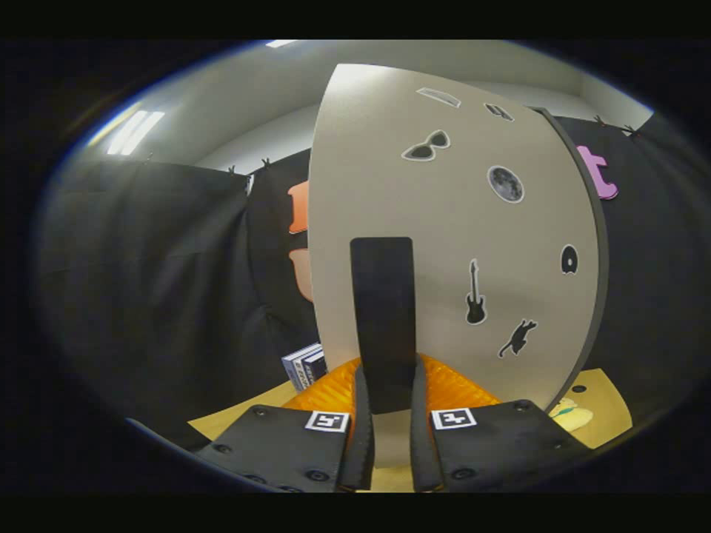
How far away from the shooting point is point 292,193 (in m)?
1.256

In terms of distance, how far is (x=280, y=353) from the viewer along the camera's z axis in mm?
1337

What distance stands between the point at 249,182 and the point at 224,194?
22.9cm

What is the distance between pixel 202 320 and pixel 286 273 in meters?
0.579

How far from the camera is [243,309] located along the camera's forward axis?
4.319ft

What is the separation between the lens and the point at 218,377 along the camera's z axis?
1.100 meters

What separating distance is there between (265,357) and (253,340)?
0.454ft

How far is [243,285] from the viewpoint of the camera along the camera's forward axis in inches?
52.84

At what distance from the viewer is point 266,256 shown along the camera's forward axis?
52.93 inches

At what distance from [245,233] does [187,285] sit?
0.528 m

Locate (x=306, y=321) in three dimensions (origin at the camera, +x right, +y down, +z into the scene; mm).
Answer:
(-265, 328, 1233)

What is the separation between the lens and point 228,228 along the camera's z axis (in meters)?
1.310

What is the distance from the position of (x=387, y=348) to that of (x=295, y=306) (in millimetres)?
1207

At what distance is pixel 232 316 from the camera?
126.8cm

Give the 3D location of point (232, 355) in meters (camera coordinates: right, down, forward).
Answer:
(-0.746, 0.580, 1.208)

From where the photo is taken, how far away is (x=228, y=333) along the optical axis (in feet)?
4.026

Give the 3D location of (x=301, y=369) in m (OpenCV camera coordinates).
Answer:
(-0.169, 0.340, 0.642)

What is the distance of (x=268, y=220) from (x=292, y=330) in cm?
73.2
